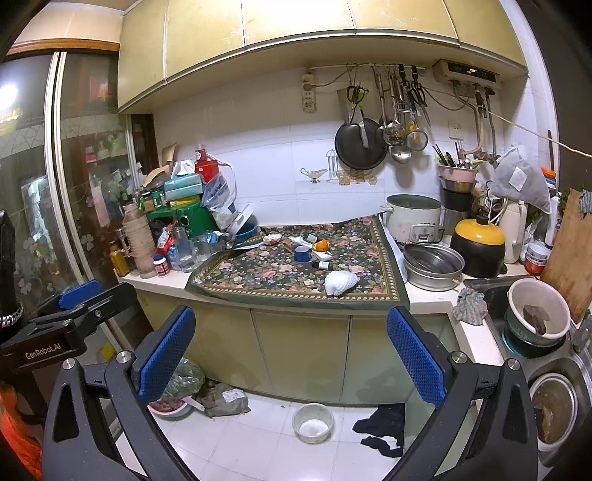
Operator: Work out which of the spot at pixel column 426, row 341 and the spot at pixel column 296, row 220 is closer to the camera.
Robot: the spot at pixel column 426, row 341
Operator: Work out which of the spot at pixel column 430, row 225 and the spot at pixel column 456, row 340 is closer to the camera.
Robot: the spot at pixel column 456, row 340
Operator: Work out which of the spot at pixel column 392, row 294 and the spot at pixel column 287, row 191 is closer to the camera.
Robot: the spot at pixel column 392, row 294
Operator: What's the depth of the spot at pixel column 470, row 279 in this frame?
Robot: 575 mm
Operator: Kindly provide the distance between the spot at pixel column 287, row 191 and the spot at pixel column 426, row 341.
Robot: 1048 mm
